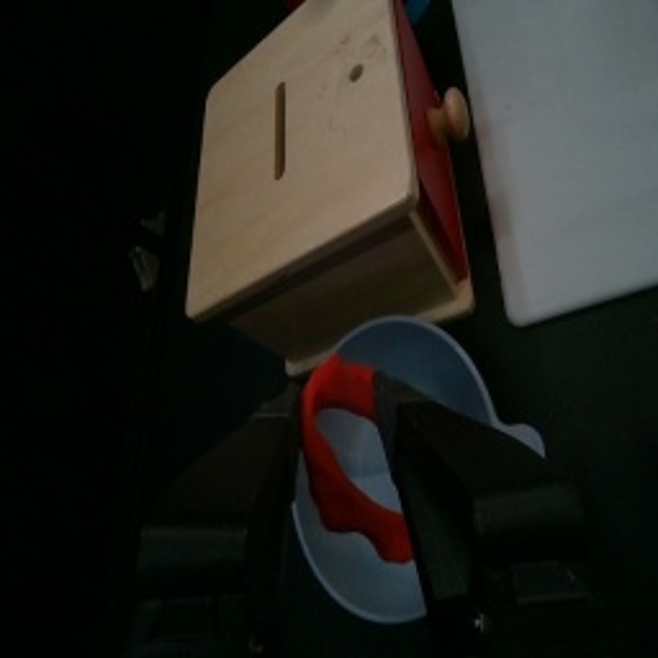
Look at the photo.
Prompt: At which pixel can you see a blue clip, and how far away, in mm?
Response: I don't see the blue clip anywhere in the frame.

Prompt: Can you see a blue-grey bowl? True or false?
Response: true

